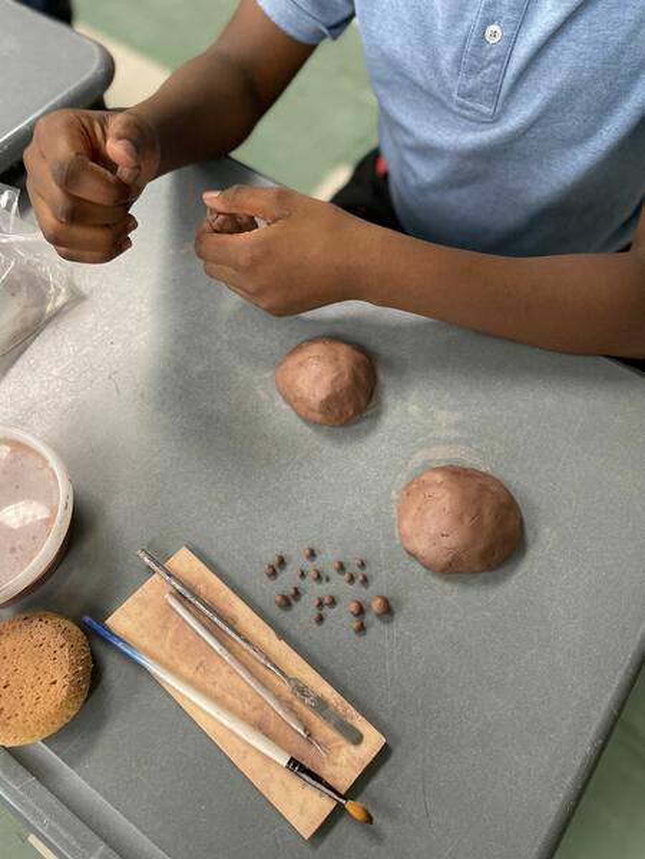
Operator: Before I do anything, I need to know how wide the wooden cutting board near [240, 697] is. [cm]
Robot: 6.1 centimetres
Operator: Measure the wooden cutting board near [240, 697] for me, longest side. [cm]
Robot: 14.5 centimetres
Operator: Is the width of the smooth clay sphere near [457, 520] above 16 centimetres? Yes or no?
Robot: No
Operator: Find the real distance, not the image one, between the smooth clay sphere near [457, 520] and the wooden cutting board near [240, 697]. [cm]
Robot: 14.4 centimetres
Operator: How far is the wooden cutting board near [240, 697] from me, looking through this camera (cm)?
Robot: 58.1 centimetres
